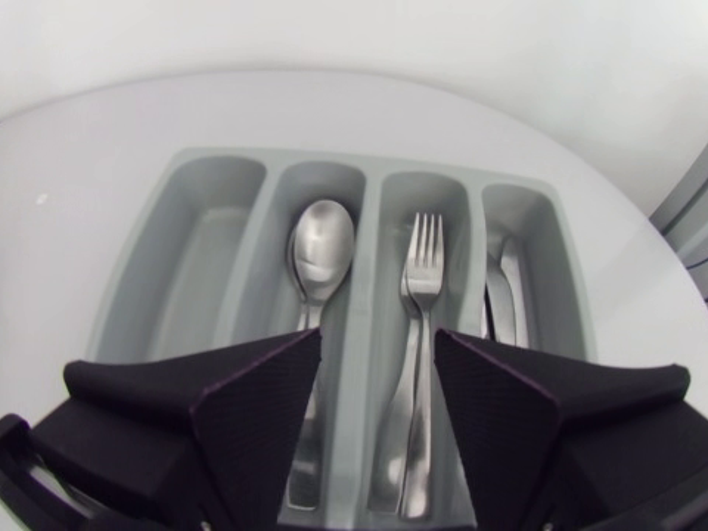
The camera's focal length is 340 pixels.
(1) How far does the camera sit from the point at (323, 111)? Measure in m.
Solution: Estimated at 0.344 metres.
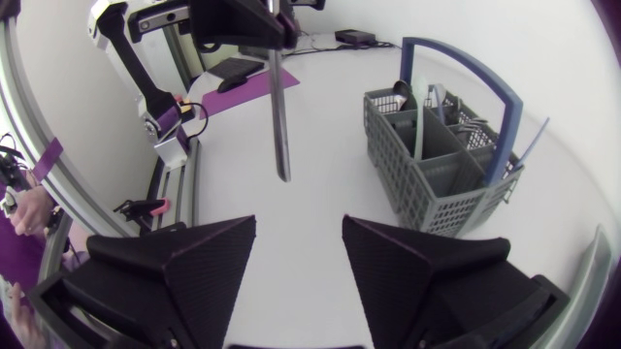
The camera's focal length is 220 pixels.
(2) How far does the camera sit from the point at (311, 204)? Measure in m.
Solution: Estimated at 0.336 metres.
